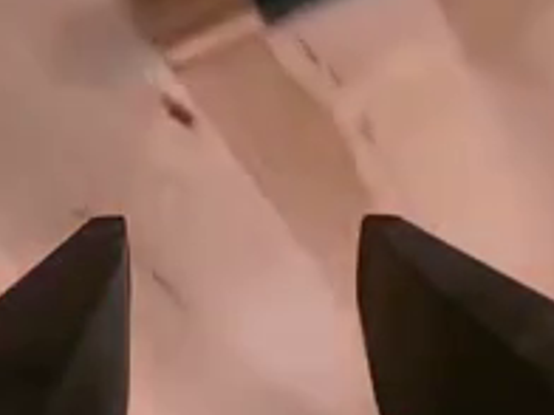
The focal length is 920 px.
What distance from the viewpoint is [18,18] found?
0.461 ft

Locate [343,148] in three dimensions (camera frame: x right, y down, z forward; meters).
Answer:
(0.012, -0.011, 0.172)

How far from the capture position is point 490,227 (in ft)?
0.628

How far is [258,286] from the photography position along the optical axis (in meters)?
0.182

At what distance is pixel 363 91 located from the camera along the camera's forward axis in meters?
0.166

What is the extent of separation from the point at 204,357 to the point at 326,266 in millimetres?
31

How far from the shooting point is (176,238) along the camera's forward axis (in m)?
0.171

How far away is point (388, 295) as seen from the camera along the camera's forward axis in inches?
3.80

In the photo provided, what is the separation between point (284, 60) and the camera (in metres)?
0.159

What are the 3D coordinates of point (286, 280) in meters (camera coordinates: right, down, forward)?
(0.001, 0.014, 0.184)

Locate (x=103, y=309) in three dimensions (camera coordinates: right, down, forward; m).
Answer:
(-0.016, 0.009, 0.082)

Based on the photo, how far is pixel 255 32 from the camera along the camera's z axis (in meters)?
0.154

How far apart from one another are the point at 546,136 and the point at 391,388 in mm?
100

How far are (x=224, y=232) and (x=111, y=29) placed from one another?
0.047m

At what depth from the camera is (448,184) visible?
18.3 centimetres

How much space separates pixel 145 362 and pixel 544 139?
89 mm

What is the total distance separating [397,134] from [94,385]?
103 mm
